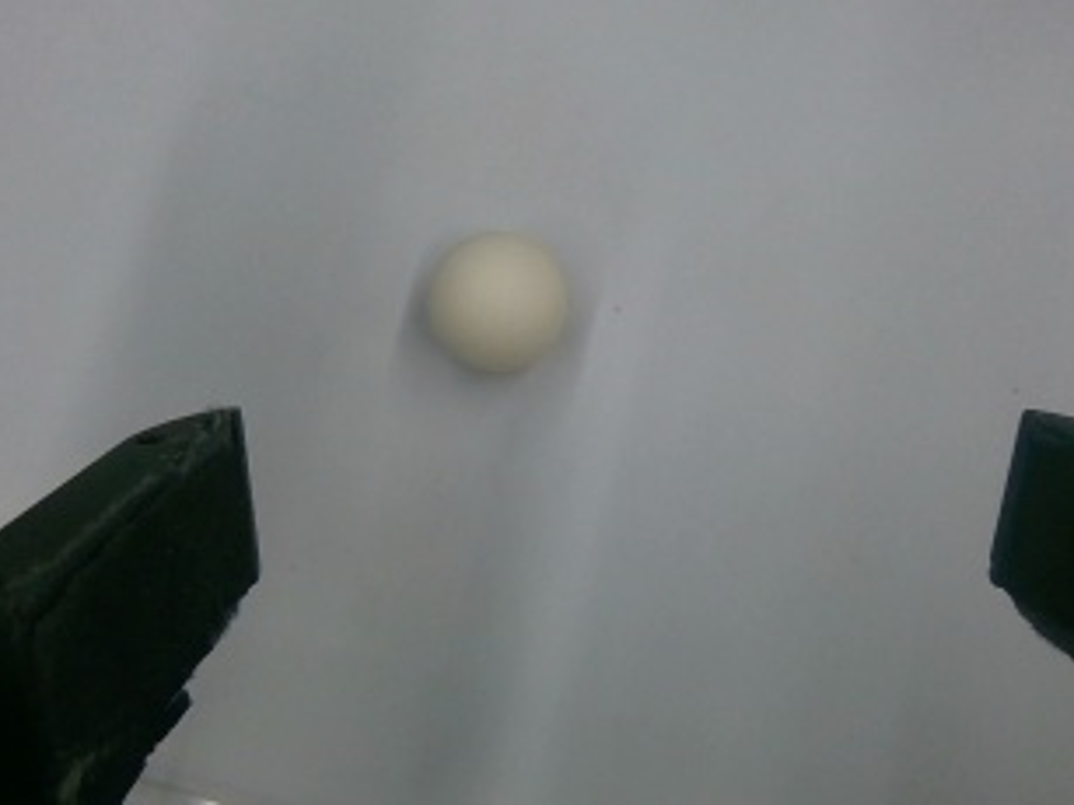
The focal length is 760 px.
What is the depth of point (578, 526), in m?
0.23
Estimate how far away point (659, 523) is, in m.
0.23
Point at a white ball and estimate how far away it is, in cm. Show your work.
Position in the image: (498, 292)
Endpoints: (428, 304), (568, 304)
Size in pixels = 568 - 428 = 140 px
Physical size ≈ 3.9 cm
Distance = focal length * physical size / size in pixels = 760 * 3.9 / 140 = 21.2 cm
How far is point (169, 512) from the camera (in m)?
0.07
